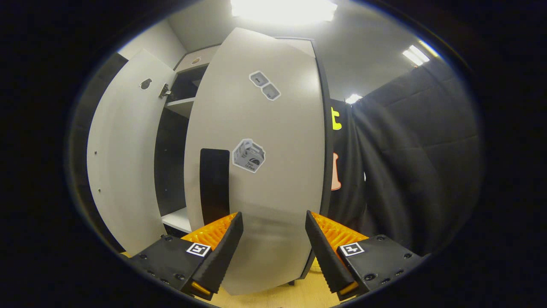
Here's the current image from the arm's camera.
[request] What depth would a depth sensor at the camera report for the surface at (334, 175), in millimetres? Digits only.
[reply] 1004
[request] What depth would a depth sensor at the camera report for the sticker at (250, 155), in millimetres? Digits only.
[reply] 249
[request] What depth would a depth sensor at the camera report for the surface at (302, 240), in millimetres? Digits only.
[reply] 261
[request] What depth would a depth sensor at the camera report for the surface at (350, 218), in millimetres? Digits only.
[reply] 930
[request] What depth would a depth sensor at the camera report for the surface at (162, 154), in millimetres? Digits only.
[reply] 361
[request] What depth would a depth sensor at the camera report for the surface at (314, 141), in millimetres? Digits only.
[reply] 267
[request] Estimate depth: the surface at (354, 157). Give it in millimetres. Digits only.
[reply] 1045
